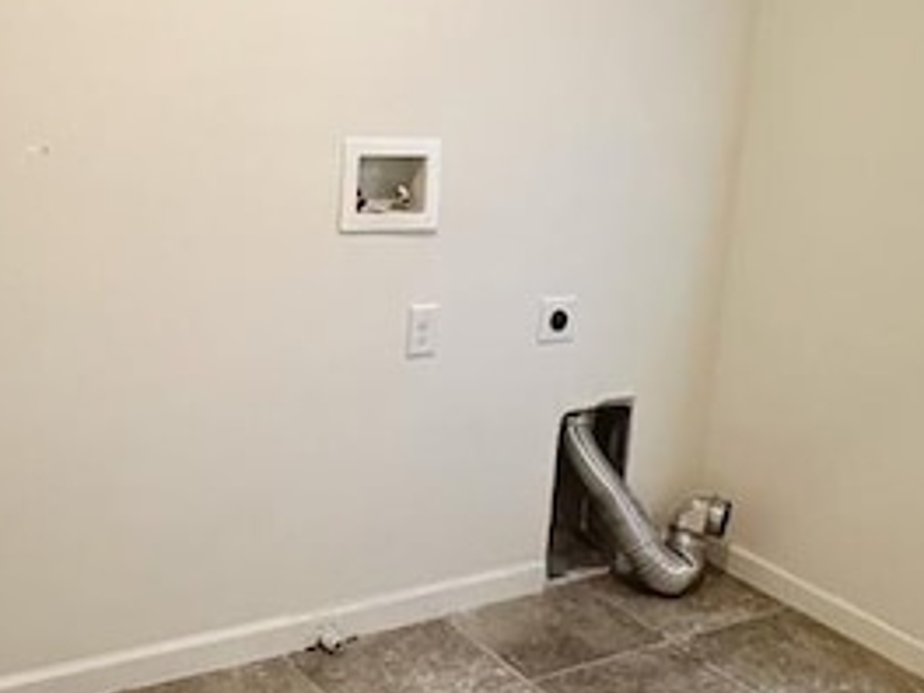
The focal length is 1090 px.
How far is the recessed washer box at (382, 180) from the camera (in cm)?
252.3
